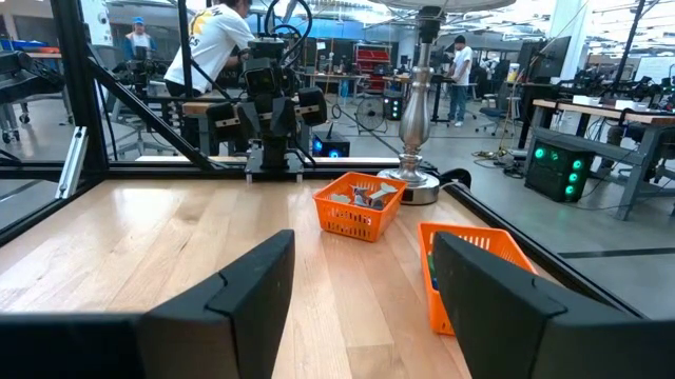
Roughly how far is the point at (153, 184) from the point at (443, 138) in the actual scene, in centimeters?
417.6 cm

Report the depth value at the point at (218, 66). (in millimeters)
2028 mm

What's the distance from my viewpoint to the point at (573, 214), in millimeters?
2706 mm

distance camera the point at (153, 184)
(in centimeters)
68.4 cm

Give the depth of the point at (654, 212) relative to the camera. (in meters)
2.816 m

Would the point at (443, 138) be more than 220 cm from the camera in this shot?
yes

